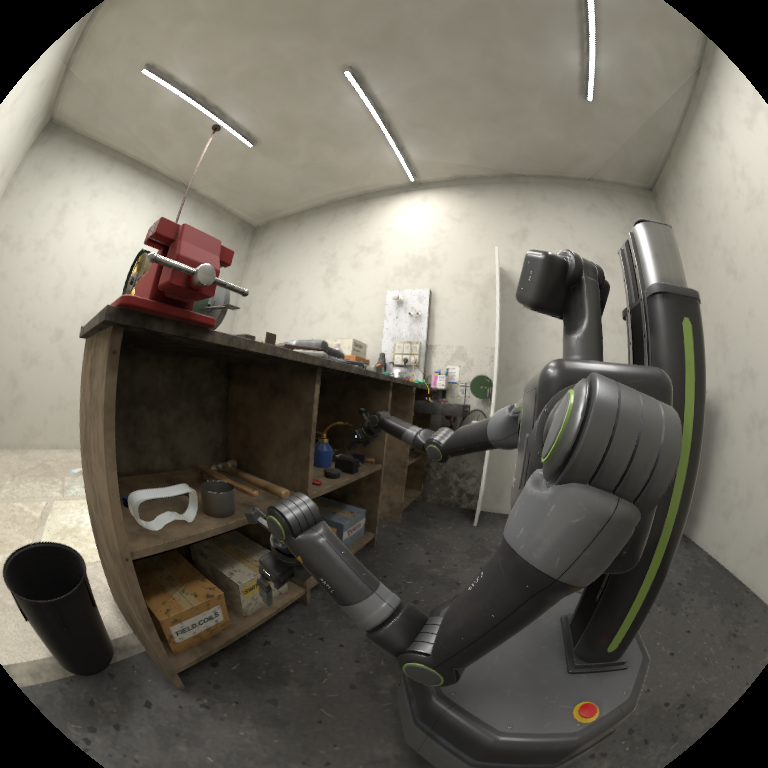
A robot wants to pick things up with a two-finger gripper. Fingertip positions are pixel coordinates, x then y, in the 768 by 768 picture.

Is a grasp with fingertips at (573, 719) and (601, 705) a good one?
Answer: Yes

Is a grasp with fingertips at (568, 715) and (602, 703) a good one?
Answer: Yes

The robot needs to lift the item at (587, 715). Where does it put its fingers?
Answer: [[573, 713], [600, 708]]

